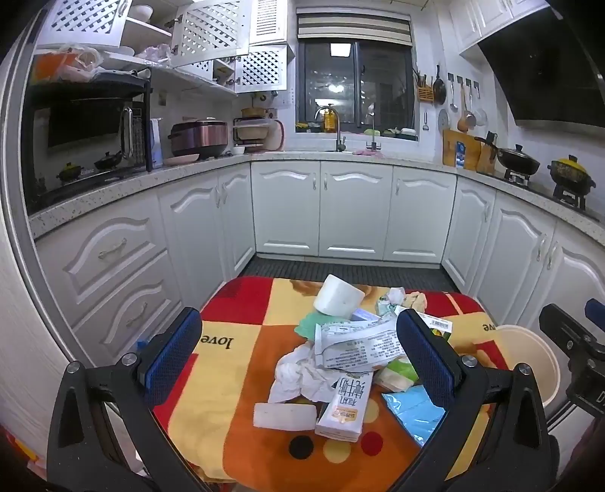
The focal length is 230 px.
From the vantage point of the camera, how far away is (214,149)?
3.625ft

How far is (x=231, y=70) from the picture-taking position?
127.5 cm

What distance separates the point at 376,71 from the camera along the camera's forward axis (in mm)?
1563

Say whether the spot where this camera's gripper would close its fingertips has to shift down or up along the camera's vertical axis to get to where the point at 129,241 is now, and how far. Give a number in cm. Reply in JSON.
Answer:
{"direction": "up", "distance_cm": 5.3}

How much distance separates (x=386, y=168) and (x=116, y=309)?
1.474m

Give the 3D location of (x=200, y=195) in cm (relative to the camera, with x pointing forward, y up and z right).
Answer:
(89.5, 21.7, -40.8)

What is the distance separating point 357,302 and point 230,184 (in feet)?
3.357

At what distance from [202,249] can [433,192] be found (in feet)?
4.531

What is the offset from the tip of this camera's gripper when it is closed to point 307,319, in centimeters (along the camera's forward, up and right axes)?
(21.8, -7.6, 1.4)

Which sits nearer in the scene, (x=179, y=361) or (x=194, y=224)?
(x=179, y=361)

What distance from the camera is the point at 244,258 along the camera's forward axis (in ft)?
4.830

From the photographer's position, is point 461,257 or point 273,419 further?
point 461,257

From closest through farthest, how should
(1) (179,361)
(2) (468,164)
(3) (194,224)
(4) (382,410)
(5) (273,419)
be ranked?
(1) (179,361)
(5) (273,419)
(4) (382,410)
(3) (194,224)
(2) (468,164)

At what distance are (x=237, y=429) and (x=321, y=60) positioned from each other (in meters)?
2.375

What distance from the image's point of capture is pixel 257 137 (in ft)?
5.569

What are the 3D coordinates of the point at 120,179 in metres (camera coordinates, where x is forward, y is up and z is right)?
(0.503, 0.196, -0.511)

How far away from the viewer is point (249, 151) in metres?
1.769

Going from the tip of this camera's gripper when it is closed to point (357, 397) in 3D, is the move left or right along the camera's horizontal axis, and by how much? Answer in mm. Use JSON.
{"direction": "right", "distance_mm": 65}

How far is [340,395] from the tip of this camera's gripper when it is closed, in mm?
162

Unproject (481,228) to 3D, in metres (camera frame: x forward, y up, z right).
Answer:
(0.968, 0.104, 0.981)

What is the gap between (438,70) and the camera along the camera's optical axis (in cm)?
122.4

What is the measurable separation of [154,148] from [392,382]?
115.8 centimetres

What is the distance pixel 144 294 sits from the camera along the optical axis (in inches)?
23.20

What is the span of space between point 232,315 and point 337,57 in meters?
2.224

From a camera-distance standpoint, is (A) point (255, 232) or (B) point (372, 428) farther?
(A) point (255, 232)

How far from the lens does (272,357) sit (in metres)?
0.317

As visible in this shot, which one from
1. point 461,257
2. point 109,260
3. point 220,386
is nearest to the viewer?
point 220,386
